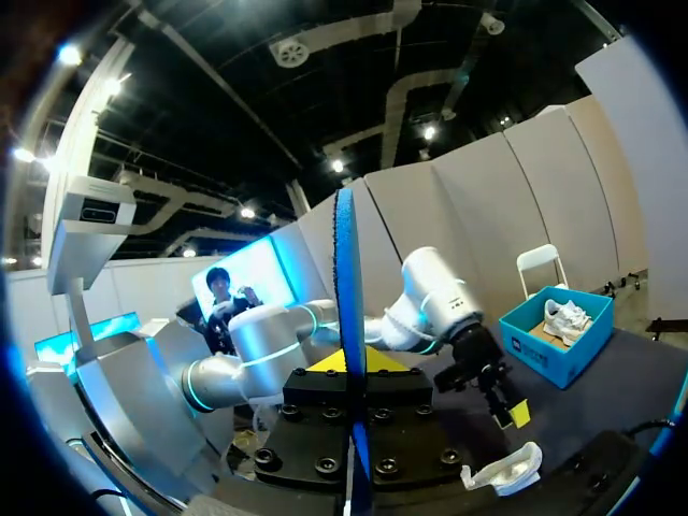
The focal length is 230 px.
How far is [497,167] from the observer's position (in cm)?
164.9

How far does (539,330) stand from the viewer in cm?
67.7

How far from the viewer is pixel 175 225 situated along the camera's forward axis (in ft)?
12.83

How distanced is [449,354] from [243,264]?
72.21 inches

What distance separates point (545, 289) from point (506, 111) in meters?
4.85

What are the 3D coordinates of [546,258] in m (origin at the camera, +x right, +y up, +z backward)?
(1.683, 0.053, -1.517)

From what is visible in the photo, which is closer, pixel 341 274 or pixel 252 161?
pixel 341 274

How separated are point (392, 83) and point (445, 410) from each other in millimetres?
4613

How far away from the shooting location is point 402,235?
5.609ft

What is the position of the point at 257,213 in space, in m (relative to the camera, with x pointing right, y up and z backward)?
(-2.571, 1.291, -5.216)

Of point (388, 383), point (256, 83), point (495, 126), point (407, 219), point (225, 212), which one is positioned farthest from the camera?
point (225, 212)

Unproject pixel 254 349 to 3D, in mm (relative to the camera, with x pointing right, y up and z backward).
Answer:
(-180, -147, -339)

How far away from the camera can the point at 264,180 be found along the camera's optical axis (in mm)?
4649

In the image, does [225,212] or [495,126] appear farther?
[225,212]

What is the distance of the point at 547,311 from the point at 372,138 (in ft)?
16.96

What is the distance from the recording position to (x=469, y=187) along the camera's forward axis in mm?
1794

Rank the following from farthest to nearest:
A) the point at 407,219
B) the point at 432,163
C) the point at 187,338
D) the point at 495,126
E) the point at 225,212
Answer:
the point at 225,212 → the point at 495,126 → the point at 432,163 → the point at 407,219 → the point at 187,338

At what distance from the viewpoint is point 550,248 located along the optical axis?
1.48 meters

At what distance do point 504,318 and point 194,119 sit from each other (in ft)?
13.79

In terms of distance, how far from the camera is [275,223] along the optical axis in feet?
18.52

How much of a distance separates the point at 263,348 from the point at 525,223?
2198mm

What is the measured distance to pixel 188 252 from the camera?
14.615 ft

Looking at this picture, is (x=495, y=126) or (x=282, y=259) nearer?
(x=282, y=259)
